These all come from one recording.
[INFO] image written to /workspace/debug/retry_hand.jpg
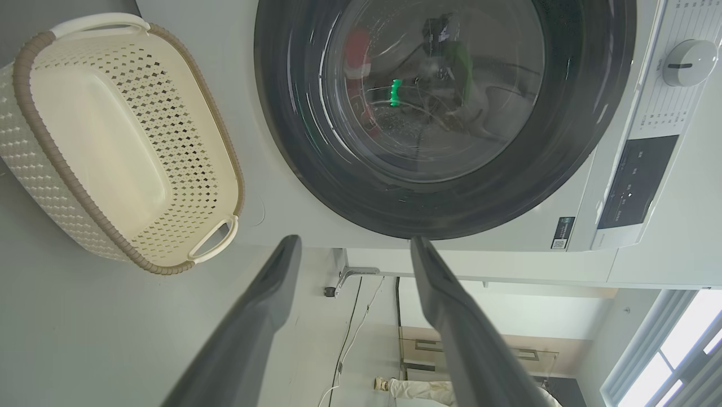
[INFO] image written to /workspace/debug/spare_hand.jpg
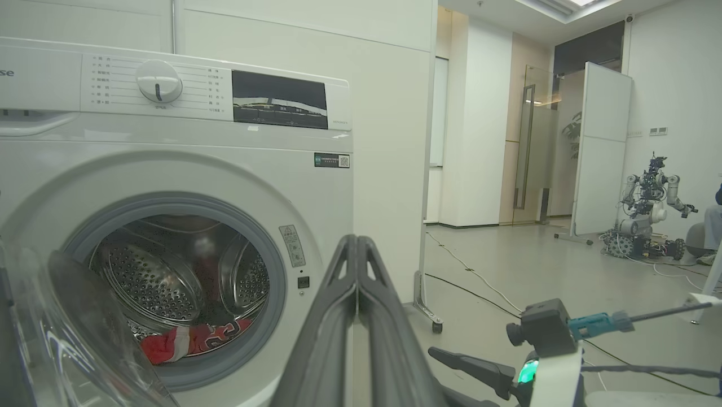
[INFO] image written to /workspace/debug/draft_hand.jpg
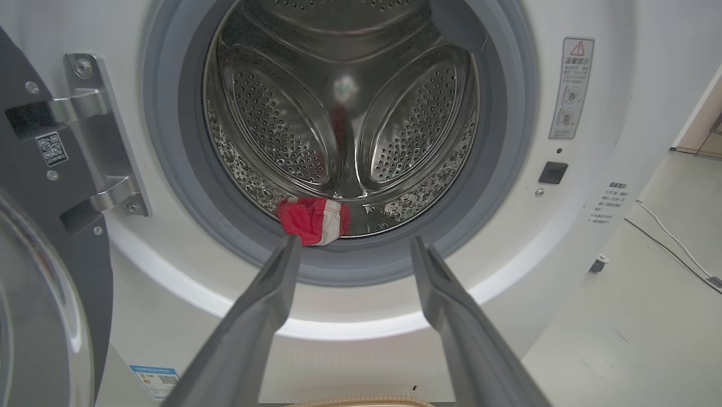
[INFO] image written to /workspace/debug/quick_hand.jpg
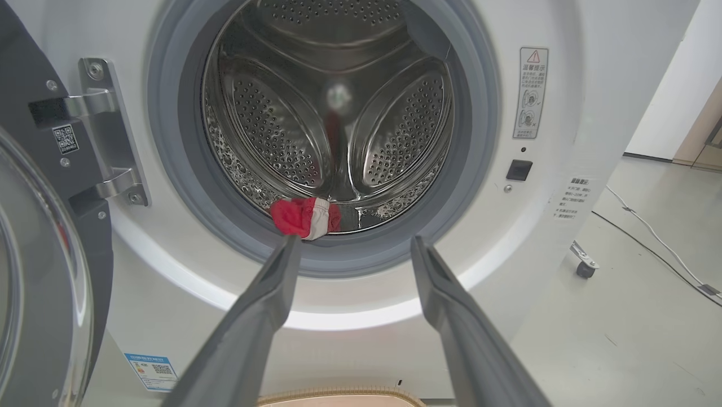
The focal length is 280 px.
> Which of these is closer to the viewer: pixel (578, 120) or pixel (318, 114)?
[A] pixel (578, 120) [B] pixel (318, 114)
[A] pixel (578, 120)
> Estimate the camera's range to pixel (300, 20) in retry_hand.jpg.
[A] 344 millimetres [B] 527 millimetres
[A] 344 millimetres
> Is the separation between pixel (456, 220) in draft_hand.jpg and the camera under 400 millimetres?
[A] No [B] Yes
[B] Yes
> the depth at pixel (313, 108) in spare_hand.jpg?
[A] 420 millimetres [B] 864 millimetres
[A] 420 millimetres
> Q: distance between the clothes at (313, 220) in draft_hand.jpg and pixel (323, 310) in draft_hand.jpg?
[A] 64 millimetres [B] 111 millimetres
[B] 111 millimetres
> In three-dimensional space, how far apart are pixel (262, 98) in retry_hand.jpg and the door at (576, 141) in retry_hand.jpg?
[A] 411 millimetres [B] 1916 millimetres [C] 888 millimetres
[A] 411 millimetres
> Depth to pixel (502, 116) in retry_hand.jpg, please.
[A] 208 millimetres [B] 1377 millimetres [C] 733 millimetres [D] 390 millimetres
[D] 390 millimetres
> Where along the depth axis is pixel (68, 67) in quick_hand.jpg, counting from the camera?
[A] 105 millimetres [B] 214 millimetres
[B] 214 millimetres
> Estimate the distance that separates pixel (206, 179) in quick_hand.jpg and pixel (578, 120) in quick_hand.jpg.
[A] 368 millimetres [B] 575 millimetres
[A] 368 millimetres
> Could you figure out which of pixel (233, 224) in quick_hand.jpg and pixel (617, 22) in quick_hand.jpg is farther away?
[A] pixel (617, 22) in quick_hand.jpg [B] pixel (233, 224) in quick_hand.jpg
[B] pixel (233, 224) in quick_hand.jpg
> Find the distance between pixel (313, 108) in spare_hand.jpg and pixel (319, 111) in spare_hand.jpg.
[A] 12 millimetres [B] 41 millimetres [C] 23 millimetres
[A] 12 millimetres
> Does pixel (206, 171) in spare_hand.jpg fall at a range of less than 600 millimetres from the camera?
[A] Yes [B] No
[A] Yes
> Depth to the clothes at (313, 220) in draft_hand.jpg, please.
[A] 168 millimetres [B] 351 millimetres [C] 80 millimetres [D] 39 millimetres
[B] 351 millimetres
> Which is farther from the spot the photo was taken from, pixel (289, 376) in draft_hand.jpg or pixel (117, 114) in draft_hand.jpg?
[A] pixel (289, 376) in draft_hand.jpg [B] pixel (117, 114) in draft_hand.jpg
[A] pixel (289, 376) in draft_hand.jpg
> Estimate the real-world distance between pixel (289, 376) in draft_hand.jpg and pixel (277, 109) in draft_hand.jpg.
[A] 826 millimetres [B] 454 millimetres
[B] 454 millimetres
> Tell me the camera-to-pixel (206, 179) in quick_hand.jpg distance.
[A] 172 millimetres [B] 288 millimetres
[B] 288 millimetres
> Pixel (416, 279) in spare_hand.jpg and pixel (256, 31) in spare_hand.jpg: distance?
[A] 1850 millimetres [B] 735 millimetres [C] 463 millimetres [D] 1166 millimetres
[D] 1166 millimetres
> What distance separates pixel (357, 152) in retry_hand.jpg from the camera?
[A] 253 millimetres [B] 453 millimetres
[B] 453 millimetres
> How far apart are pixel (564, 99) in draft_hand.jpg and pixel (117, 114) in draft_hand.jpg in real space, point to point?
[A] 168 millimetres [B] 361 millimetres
[B] 361 millimetres
